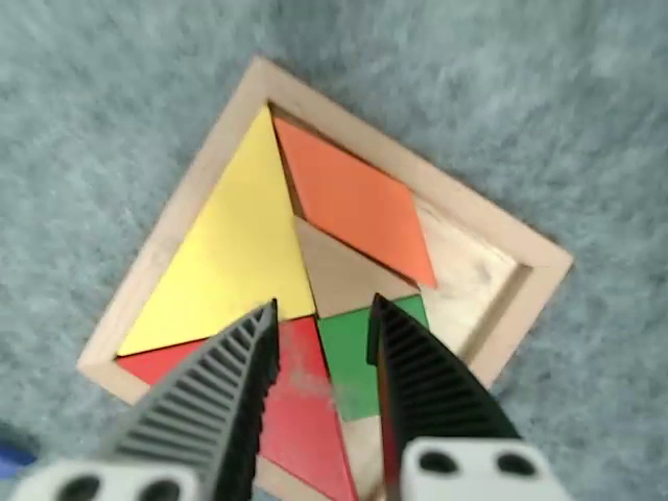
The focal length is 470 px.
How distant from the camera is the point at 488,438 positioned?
80 millimetres

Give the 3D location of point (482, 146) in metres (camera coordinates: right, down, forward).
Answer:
(0.045, -0.032, 0.142)

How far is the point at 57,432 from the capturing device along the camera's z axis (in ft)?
0.547

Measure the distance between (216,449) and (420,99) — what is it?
4.33 inches

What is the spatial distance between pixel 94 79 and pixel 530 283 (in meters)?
0.149

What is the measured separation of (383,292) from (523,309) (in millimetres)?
42

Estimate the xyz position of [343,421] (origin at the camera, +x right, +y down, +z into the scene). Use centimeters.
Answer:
(0.4, 5.5, 15.5)

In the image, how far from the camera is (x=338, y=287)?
149 mm

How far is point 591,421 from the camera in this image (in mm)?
153

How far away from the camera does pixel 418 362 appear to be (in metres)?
0.102

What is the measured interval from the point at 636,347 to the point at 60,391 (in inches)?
7.56

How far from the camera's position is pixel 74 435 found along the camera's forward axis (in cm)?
16.7

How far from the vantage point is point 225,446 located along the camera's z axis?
0.262 feet

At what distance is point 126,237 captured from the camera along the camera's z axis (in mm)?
156

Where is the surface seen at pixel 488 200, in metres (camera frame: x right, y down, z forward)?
(0.048, -0.016, 0.144)

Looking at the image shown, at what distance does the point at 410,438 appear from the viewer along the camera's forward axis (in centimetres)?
8.2

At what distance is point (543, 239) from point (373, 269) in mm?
52

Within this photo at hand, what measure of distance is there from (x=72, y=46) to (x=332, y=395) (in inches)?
5.39
